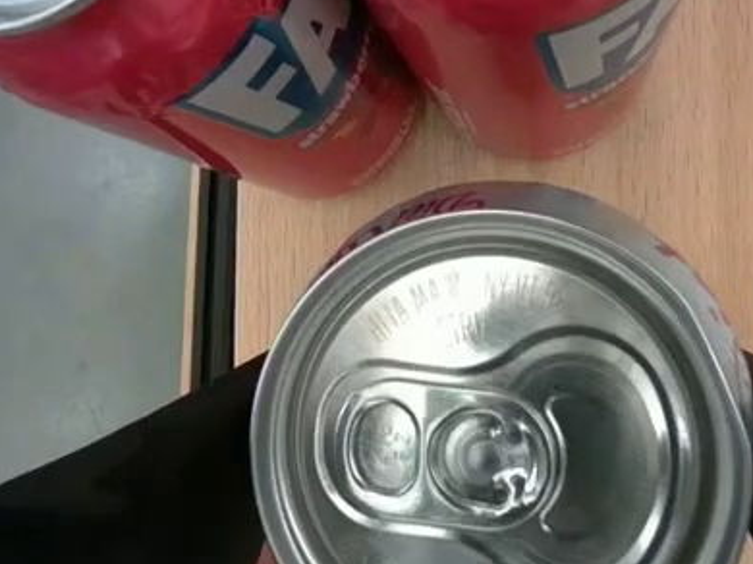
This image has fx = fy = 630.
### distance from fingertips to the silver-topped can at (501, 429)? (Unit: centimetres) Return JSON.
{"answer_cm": 3.5}

